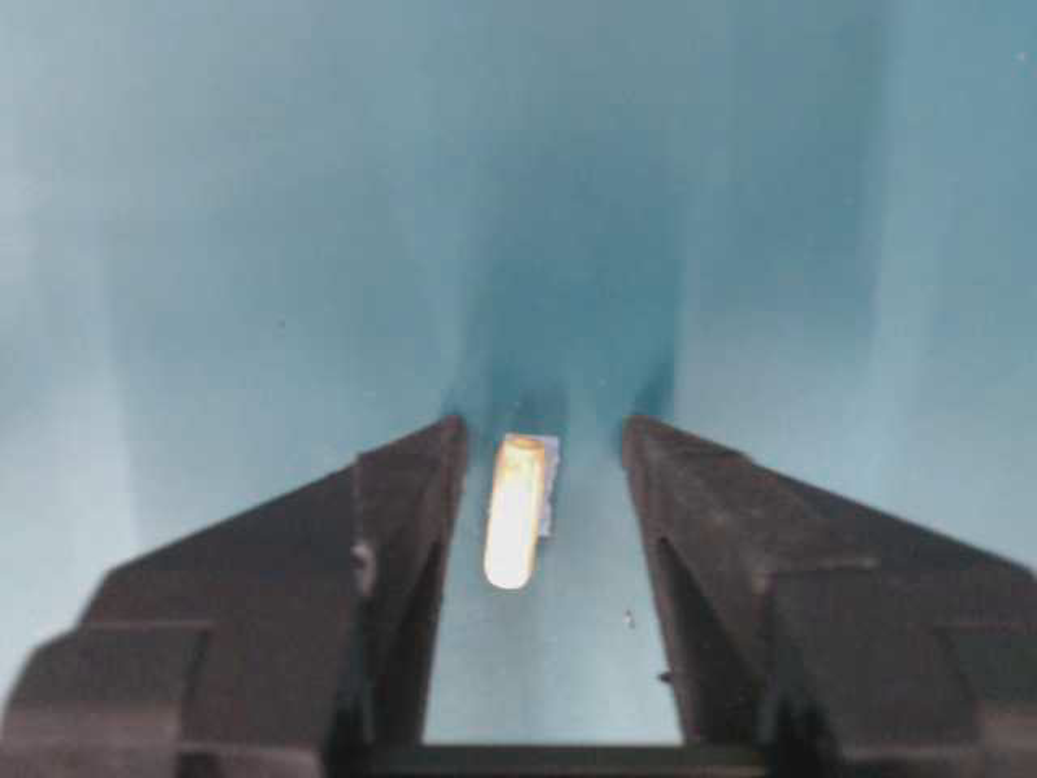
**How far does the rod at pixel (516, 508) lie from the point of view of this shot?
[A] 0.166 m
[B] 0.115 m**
A

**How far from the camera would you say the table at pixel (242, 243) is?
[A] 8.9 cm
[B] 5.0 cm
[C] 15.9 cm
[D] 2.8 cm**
C

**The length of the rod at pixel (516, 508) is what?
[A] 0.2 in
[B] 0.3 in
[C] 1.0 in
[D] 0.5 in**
C

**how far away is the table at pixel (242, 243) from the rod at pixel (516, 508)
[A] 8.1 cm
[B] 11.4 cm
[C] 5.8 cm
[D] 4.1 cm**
C

